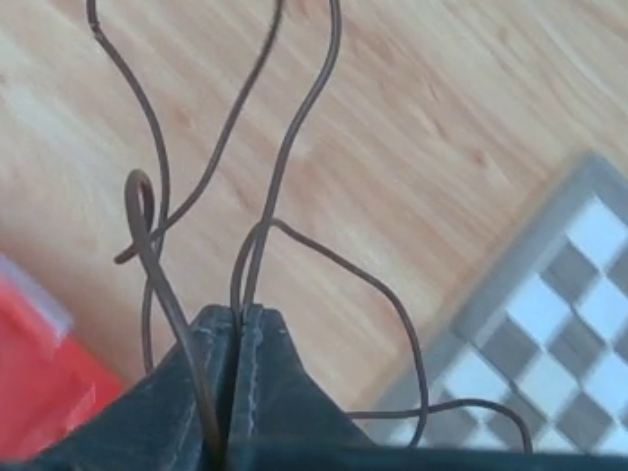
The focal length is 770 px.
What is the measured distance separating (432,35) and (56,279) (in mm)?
270

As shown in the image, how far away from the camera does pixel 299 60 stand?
462 millimetres

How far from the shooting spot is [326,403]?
0.096 meters

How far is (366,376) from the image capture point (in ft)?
1.478

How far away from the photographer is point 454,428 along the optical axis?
0.433 metres

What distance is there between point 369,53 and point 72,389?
262 mm

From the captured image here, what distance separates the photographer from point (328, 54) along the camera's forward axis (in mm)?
467

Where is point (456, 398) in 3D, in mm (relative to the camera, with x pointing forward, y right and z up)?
(436, 78, -90)

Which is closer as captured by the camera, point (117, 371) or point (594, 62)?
point (117, 371)

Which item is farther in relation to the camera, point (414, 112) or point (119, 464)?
point (414, 112)

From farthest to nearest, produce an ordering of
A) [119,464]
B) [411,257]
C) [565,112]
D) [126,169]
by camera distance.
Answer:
1. [565,112]
2. [411,257]
3. [126,169]
4. [119,464]

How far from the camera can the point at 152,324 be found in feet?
1.393

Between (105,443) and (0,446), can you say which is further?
(0,446)

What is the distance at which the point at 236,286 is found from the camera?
43.4 centimetres

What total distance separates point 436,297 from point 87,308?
0.666 feet

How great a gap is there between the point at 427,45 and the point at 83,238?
239 mm

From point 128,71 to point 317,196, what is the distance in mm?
131

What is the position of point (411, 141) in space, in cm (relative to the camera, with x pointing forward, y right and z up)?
(47.4, 5.8, 5.7)

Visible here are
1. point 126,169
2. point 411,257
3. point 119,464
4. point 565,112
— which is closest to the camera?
point 119,464

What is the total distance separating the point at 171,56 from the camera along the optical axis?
0.444 meters

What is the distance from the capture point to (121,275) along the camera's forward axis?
0.424 metres

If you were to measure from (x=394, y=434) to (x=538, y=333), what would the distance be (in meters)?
0.102

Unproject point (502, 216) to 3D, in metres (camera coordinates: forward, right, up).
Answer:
(0.482, 0.115, 0.012)
